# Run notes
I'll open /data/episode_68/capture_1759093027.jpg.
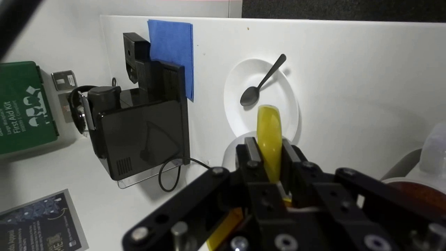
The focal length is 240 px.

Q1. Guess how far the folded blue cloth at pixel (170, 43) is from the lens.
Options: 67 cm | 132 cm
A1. 67 cm

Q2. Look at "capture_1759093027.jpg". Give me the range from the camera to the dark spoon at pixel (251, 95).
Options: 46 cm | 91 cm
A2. 46 cm

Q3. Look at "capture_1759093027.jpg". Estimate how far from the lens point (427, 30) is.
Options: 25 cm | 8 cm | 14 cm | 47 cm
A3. 25 cm

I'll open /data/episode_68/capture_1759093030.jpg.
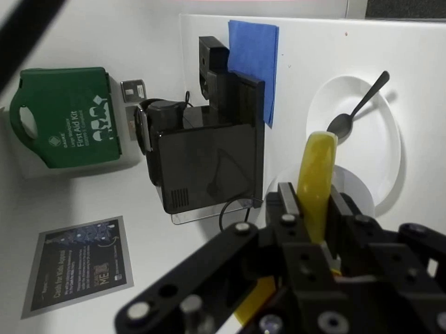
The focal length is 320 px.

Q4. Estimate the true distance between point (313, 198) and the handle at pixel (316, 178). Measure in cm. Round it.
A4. 1 cm

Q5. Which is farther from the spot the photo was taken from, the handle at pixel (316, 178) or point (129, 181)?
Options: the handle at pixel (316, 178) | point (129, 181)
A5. point (129, 181)

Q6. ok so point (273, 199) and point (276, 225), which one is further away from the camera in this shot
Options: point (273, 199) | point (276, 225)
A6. point (273, 199)

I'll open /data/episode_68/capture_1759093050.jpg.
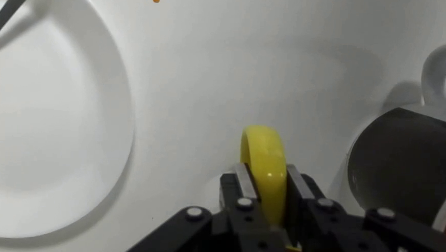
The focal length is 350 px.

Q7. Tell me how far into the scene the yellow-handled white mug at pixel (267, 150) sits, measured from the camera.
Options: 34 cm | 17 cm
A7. 17 cm

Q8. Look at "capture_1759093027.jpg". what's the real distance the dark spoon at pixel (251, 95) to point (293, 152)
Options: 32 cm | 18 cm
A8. 32 cm

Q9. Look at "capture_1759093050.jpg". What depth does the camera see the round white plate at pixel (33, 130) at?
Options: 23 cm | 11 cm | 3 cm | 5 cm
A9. 23 cm

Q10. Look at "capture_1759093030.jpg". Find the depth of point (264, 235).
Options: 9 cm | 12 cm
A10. 12 cm

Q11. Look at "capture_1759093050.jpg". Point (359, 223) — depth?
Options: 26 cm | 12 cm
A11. 12 cm

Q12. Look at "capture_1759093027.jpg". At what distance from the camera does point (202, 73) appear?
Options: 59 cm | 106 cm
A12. 59 cm

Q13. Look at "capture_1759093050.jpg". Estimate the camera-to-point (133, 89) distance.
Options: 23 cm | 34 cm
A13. 23 cm

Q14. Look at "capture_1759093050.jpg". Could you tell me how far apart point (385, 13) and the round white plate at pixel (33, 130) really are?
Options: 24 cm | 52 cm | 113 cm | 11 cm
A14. 24 cm

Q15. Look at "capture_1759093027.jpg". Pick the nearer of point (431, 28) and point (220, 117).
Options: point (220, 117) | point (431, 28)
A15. point (431, 28)

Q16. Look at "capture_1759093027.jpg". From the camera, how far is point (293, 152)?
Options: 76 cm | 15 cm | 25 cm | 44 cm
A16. 15 cm

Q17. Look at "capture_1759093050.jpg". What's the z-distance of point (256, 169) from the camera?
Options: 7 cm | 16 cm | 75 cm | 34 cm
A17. 16 cm

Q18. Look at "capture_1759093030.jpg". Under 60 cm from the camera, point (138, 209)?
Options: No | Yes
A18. No

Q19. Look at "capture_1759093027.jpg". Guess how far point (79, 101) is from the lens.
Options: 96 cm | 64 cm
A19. 96 cm

